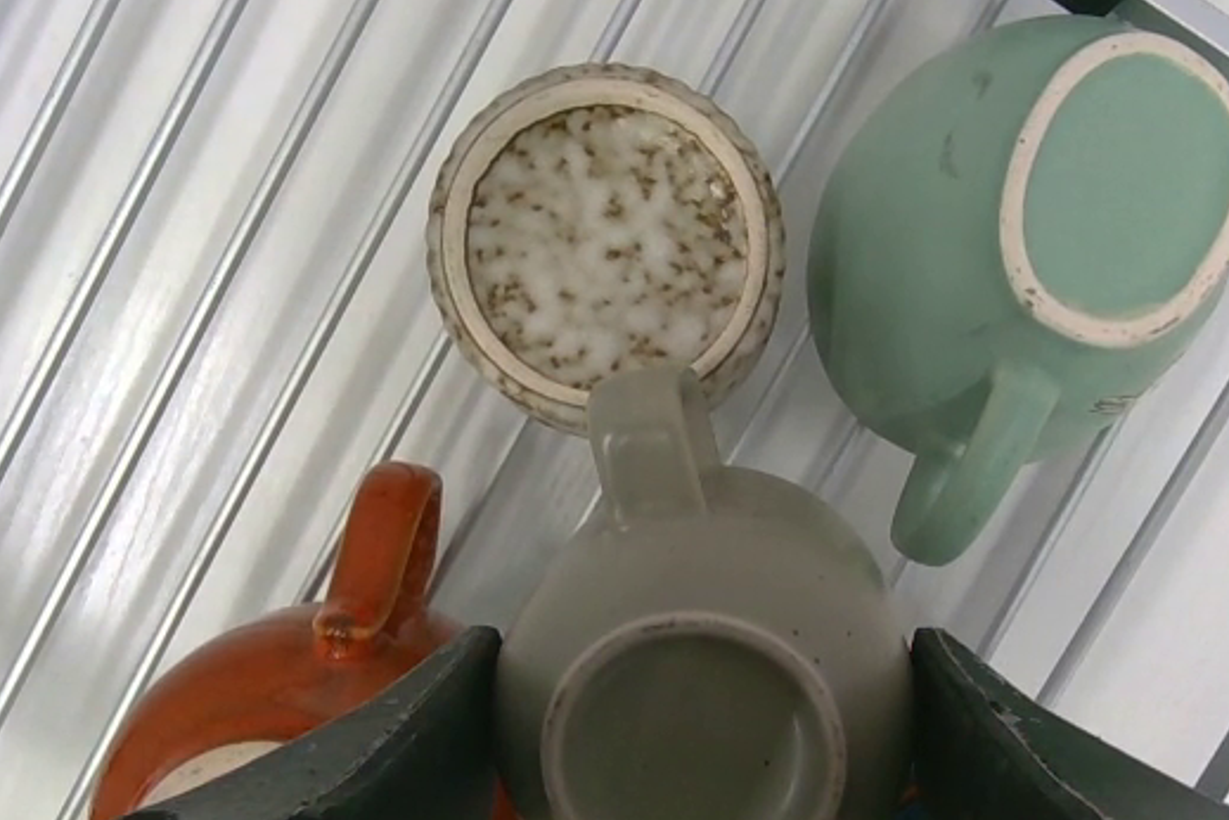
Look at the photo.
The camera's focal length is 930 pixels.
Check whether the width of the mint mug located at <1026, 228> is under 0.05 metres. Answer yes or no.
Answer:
No
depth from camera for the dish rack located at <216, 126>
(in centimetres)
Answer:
Around 23.7 centimetres.
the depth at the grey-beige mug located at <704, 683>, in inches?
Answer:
4.5 inches from the camera.
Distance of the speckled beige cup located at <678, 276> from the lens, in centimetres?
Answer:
Estimated at 17.1 centimetres.
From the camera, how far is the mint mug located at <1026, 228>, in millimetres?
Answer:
Depth: 151 millimetres.
